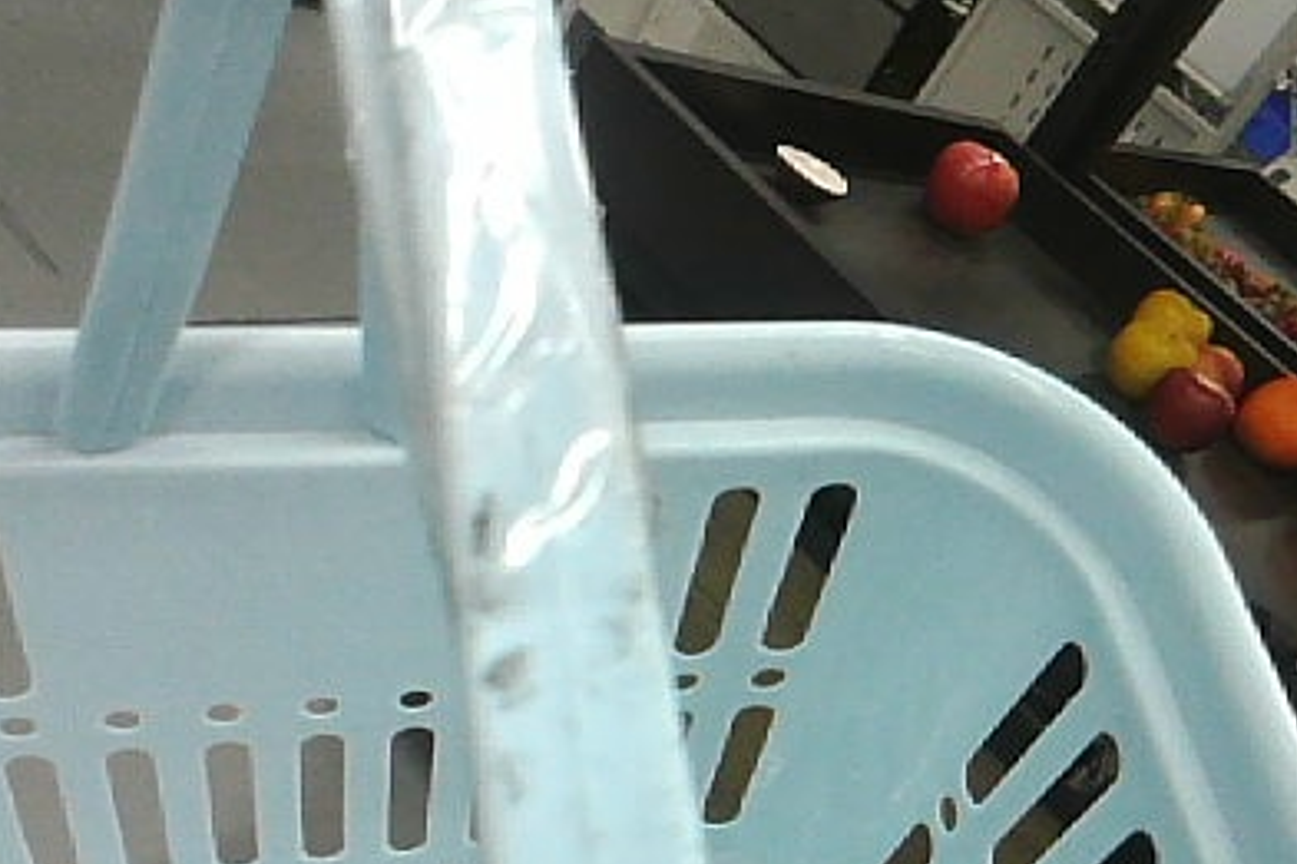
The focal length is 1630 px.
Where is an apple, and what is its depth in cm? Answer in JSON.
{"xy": [974, 187], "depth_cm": 165.6}
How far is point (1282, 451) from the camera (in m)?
1.648
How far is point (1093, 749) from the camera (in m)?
0.265
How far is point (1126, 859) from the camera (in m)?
0.258
